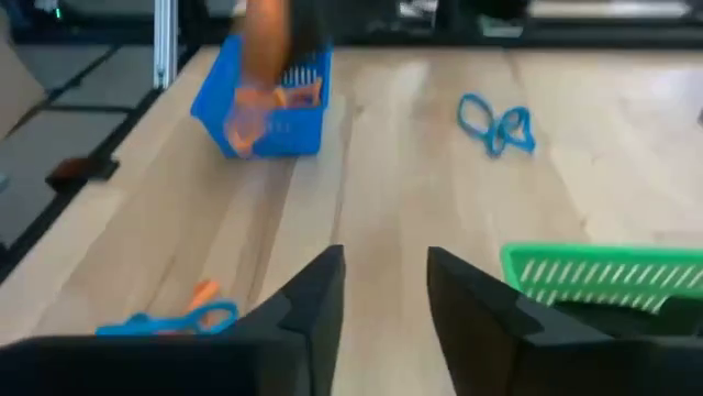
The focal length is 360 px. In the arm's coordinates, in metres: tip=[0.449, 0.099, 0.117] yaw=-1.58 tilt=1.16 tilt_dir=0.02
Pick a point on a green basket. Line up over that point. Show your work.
Green basket: at (631, 276)
Where the gripper would land: (387, 393)
Gap right in the picture ≈ 0.139 m
Gap up in the picture ≈ 0.046 m
Picture right, in the arm's axes = (cos(yaw), sin(yaw)) = (cos(-1.58), sin(-1.58)) = (-0.009, -1.000)
Picture up, in the arm's axes = (-sin(yaw), cos(yaw)) = (1.000, -0.009)
Move = gap right × picture right + gap up × picture up = 0.139 × (-0.009, -1.000) + 0.046 × (1.000, -0.009) = (0.045, -0.139) m
Target = tip + move = (0.449, 0.099) + (0.045, -0.139) = (0.494, -0.040) m
Distance to move = √(0.045² + (-0.139)²) = 0.146 m
Lined up before the move (within 0.02 m)? 0.146 ≥ 0.02, so no
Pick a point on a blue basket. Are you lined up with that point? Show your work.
Blue basket: at (293, 136)
Where the gripper would land: (387, 393)
Gap right in the picture ≈ -0.069 m
Gap up in the picture ≈ 0.197 m
Picture right, in the arm's axes = (cos(yaw), sin(yaw)) = (cos(-1.58), sin(-1.58)) = (-0.009, -1.000)
Picture up, in the arm's axes = (-sin(yaw), cos(yaw)) = (1.000, -0.009)
Move = gap right × picture right + gap up × picture up = -0.069 × (-0.009, -1.000) + 0.197 × (1.000, -0.009) = (0.198, 0.067) m
Target = tip + move = (0.449, 0.099) + (0.198, 0.067) = (0.647, 0.166) m
Distance to move = √(0.198² + 0.067²) = 0.209 m
Lined up (within 0.02 m)? 0.209 ≥ 0.02, so no
